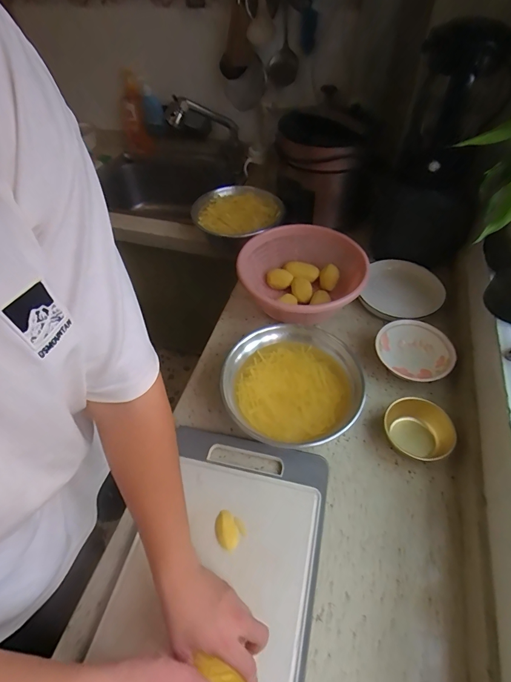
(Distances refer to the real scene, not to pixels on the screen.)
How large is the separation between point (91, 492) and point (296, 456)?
32.9 cm

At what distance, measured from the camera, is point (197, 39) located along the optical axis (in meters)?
1.067

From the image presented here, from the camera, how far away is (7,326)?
0.235m

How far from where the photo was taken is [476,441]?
0.623 meters

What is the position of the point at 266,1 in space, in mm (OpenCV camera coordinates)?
(29, -870, 932)

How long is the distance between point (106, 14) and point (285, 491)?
57.95 inches

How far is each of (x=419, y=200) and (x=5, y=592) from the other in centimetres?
111.7

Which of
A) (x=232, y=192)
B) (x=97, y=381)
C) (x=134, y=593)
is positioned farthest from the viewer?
(x=232, y=192)

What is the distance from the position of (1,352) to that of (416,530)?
0.608 m

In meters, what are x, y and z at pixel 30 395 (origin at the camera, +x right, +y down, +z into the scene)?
(-0.169, 0.041, 0.274)

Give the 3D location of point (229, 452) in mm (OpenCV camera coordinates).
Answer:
(-47, 200, 654)

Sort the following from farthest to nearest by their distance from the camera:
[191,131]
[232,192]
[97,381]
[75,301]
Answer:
[191,131] > [232,192] > [97,381] > [75,301]

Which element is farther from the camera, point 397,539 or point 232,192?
point 232,192

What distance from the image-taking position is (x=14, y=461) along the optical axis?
0.300 m

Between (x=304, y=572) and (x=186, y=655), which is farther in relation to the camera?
(x=304, y=572)

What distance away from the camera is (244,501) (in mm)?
598

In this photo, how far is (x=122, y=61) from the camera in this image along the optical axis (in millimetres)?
1191

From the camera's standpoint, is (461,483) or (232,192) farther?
(232,192)

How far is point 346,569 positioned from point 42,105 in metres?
0.634

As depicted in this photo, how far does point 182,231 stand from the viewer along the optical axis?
1062 millimetres

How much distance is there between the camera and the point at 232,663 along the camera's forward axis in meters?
0.423

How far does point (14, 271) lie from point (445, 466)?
68.0cm

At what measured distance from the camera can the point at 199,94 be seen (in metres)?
1.152
